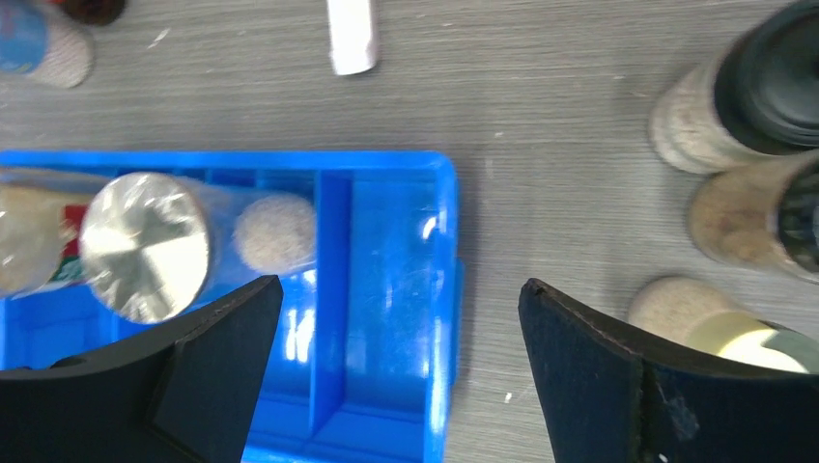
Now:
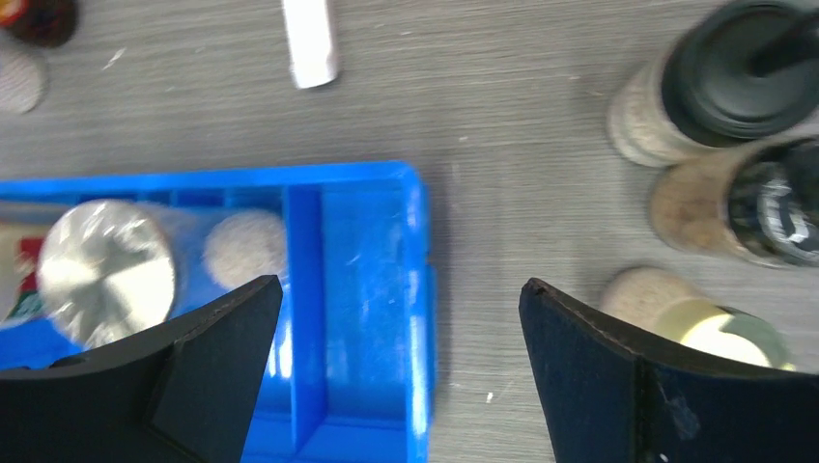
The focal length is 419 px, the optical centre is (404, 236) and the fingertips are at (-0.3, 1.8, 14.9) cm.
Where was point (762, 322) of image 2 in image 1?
[808, 340]
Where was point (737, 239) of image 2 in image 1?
[786, 252]
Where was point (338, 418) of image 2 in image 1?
[355, 406]
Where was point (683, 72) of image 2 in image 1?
[741, 74]
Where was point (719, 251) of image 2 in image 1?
[763, 264]
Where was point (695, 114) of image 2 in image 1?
[753, 118]
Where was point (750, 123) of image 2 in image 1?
[811, 130]
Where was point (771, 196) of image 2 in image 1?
out of view
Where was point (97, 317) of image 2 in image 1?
[131, 287]
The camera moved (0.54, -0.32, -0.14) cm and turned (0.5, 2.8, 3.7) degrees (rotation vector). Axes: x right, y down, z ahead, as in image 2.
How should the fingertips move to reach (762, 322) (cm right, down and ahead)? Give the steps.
In image 1: (808, 340)
Lens distortion: small
With the camera's turn undone = (808, 340) rotated by (-0.5, -2.8, -3.7) degrees = (777, 315)
Shift in x = 777 - 762 = 15 px
Pixels from centre = 777 - 404 = 373 px
Depth = (focal length · move right - pixels from centre · move ahead) / shift = (419 · 0.54 - 373 · (-0.14)) / 15 = (226.26 - (-52.22)) / 15 = 278.48 / 15 = 18.6 cm
Right of the camera ≈ 16.1 cm
Down from the camera ≈ 3.9 cm
Offset = (right, down, depth) - fingertips = (16.1, 3.9, 18.6) - (-0.3, 1.8, 14.9) = (16.4, 2.1, 3.7) cm
Between the fingers? no
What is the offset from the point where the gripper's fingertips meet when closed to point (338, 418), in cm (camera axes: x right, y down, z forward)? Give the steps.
In image 1: (355, 406)
Lens distortion: small
With the camera's turn undone = (355, 406) rotated by (-0.5, -2.8, -3.7) degrees = (345, 415)
Shift in x = 345 - 338 = 7 px, too small to triangulate
Estimated depth ≈ 32.4 cm
Right of the camera = (x - centre x) · depth / focal length = (338 - 404) · 32.4 / 419 = -5.1 cm
Down from the camera = (y - centre y) · depth / focal length = (418 - 236) · 32.4 / 419 = 14.1 cm
Offset = (right, down, depth) - fingertips = (-5.1, 14.1, 32.4) - (-0.3, 1.8, 14.9) = (-4.8, 12.3, 17.5) cm
Between the fingers? no
